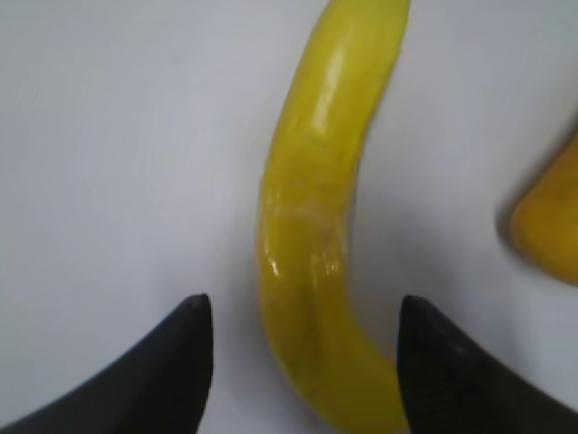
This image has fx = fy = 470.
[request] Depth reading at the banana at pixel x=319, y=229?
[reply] 16.3 cm or so.
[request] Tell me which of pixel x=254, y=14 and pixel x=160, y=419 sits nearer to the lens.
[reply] pixel x=160, y=419
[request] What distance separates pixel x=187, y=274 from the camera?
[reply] The depth is 18.8 cm.
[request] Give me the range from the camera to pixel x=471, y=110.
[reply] Close to 18.8 cm.
